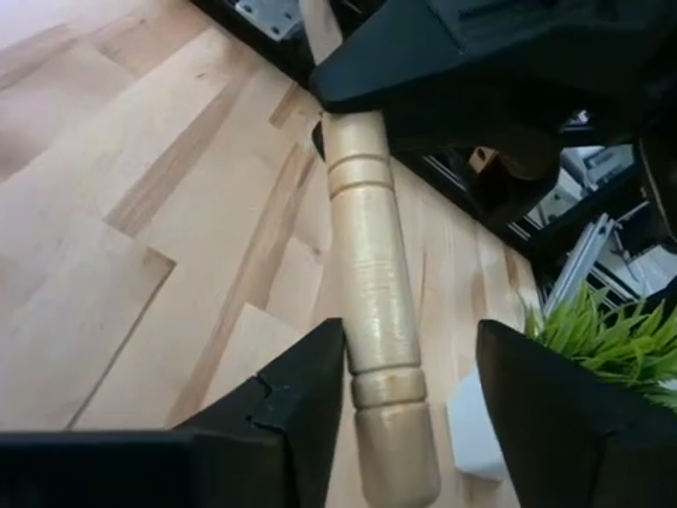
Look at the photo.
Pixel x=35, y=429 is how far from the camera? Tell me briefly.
Approximately 0.188 m.
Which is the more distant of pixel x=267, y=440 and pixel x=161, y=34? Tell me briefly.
Pixel x=161, y=34, I'd say.
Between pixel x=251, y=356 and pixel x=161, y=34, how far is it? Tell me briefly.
Looks like 0.284 m.
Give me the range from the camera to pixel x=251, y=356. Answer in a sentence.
The depth is 0.262 m.
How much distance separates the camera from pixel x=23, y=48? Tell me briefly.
Approximately 0.293 m.
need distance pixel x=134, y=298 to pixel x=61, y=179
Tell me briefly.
Roughly 0.079 m in a straight line.
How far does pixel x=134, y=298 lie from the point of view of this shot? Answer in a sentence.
Pixel x=134, y=298 sits about 0.241 m away.
